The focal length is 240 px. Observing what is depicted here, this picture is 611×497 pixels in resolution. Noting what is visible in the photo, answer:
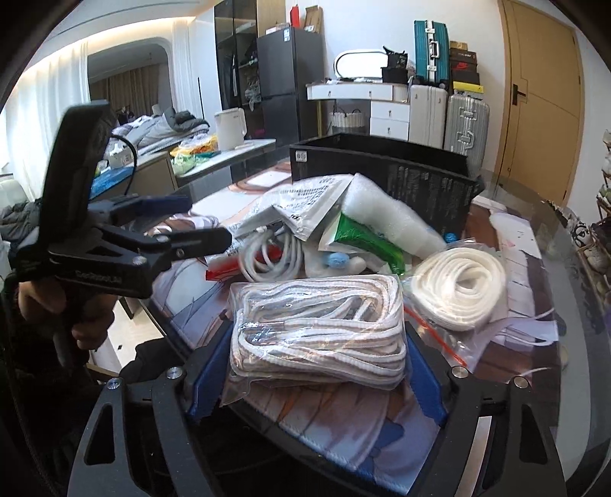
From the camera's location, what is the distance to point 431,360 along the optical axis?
0.076m

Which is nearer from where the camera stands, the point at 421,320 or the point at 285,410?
the point at 285,410

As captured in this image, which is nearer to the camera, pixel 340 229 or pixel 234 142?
pixel 340 229

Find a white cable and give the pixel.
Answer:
[271,256]

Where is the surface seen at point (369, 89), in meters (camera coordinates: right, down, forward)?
(0.444, -1.480, 1.541)

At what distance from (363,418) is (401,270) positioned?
10.3cm

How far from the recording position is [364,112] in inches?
77.84

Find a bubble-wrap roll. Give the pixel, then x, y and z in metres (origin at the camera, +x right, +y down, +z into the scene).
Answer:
(386,222), at (0.048, -0.030, 0.157)

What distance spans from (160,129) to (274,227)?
6.751 ft

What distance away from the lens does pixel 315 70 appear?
1.834 metres

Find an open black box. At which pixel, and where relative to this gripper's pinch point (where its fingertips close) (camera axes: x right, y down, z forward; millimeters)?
(386, 172), offset (57, -113, 50)

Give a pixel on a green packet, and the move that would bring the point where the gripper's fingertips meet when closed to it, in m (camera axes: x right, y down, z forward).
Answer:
(367, 237), offset (0.032, -0.054, 0.022)

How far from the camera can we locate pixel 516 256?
0.610 feet

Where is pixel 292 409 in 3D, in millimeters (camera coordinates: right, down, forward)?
(-12, 72, 100)

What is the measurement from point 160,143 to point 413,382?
203.2 cm

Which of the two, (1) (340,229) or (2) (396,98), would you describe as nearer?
(1) (340,229)

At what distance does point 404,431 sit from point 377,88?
2.150 meters

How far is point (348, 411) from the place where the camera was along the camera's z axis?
9.9 cm

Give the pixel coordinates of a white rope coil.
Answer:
(462, 287)

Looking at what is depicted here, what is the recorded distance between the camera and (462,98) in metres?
1.173

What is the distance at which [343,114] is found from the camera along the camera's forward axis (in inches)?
70.89

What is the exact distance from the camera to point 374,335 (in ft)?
0.304
